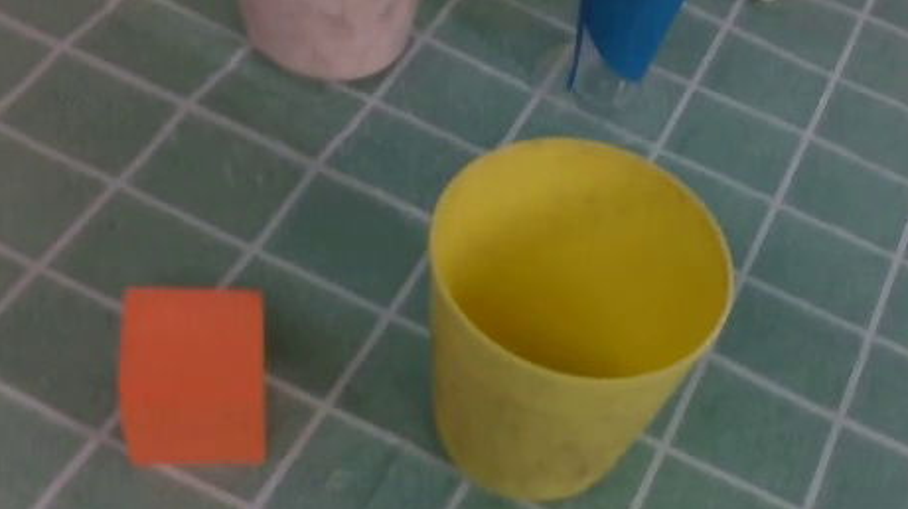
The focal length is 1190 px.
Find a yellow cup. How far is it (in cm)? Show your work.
Location: (575, 312)
Edge pixels: (578, 141), (588, 487)
Size in pixels = √((588 − 578)² + (487 − 141)²) = 346 px
Real size ≈ 9.9 cm
Depth = focal length × real size ÷ size in pixels = 1190 × 9.9 ÷ 346 = 34.0 cm
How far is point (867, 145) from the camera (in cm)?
47.6
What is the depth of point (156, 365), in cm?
31.4
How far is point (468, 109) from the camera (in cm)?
44.1
